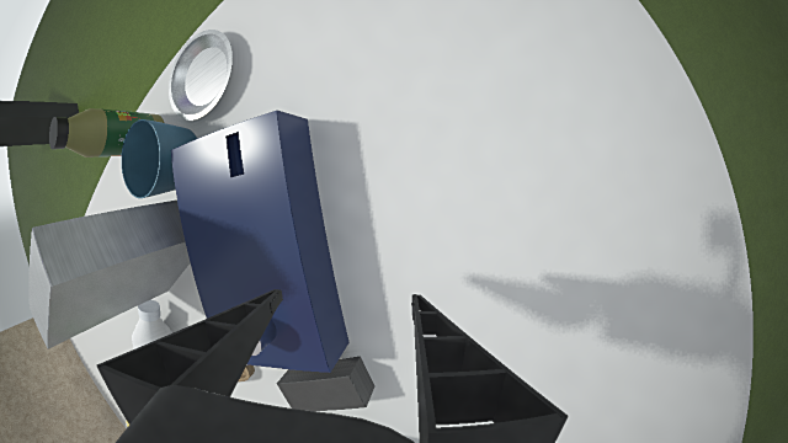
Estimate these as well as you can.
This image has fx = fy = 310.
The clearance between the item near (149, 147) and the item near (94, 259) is 1.0 centimeters.
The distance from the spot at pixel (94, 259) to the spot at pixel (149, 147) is 16.2 centimeters.
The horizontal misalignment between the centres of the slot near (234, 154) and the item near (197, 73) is 12.2 centimeters.
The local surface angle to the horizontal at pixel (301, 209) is 90 deg.
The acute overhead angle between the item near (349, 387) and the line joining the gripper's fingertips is 21 deg.
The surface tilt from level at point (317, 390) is 0 deg.
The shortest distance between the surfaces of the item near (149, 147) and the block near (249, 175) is 0.5 centimeters.
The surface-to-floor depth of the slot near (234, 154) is 0.9 centimeters.
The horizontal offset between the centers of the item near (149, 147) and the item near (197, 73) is 9.1 centimeters.
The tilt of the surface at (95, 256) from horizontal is 90 deg.
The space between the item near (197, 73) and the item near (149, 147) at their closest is 0.9 centimeters.
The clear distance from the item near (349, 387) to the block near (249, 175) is 1.6 centimeters.
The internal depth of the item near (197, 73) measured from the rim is 1.1 centimeters.
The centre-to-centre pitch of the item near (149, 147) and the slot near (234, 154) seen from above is 12.1 centimeters.
